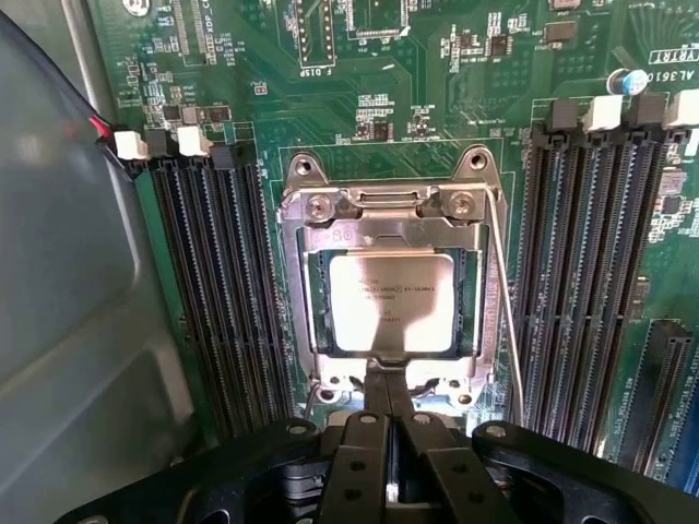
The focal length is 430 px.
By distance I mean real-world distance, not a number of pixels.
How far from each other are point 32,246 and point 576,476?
14.2cm

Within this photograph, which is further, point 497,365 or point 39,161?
point 497,365

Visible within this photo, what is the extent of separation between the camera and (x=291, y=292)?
16.1 cm

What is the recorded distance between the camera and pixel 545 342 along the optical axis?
154 millimetres

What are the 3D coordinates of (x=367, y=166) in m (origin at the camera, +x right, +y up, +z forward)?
(0.006, 0.033, 0.141)

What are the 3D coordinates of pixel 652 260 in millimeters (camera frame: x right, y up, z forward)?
(101, 2, 141)

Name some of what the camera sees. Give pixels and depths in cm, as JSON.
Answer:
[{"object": "cpu", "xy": [392, 307], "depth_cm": 15.2}, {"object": "socket", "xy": [382, 209], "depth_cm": 14.1}]

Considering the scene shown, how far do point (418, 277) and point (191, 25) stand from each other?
107 mm

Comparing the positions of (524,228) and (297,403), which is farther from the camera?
(297,403)

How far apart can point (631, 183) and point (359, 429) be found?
0.11 m

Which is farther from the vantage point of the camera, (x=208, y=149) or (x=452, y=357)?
(x=452, y=357)

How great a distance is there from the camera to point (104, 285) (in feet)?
0.47

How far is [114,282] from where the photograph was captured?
14.8 cm

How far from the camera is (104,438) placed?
0.14 meters

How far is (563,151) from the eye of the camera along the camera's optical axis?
12.6 centimetres

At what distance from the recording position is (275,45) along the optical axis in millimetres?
129

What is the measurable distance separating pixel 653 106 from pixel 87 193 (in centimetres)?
16.3

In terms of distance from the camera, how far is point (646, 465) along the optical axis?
0.17m
